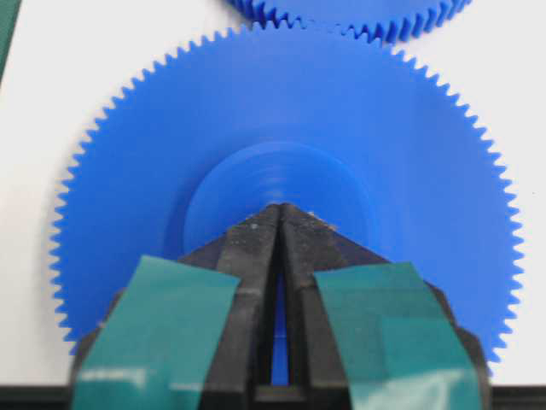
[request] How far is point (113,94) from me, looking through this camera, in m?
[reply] Its depth is about 0.180m.
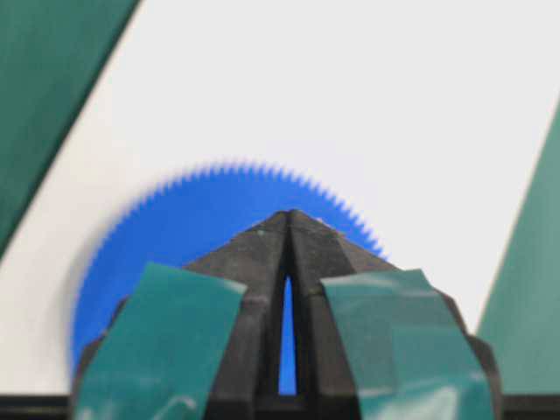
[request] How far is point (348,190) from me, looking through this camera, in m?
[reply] Its depth is about 0.286m.
